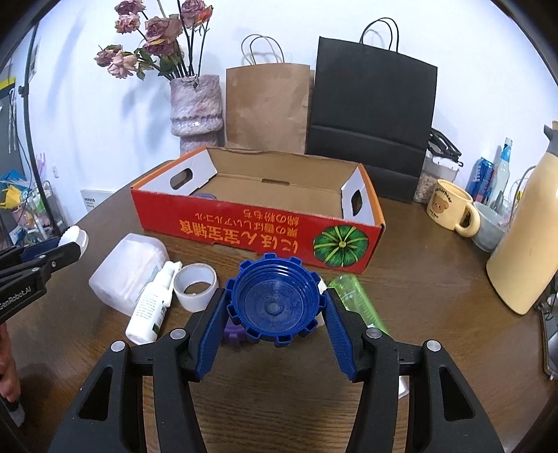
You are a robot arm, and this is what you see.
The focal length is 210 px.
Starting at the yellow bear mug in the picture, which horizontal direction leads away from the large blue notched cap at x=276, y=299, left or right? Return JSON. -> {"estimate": "right"}
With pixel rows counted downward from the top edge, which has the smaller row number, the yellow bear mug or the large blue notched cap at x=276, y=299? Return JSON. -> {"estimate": "the yellow bear mug"}
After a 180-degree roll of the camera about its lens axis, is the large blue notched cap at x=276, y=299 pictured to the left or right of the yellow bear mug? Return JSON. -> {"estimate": "right"}
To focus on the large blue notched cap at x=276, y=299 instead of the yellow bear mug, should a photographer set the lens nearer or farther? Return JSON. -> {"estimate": "nearer"}
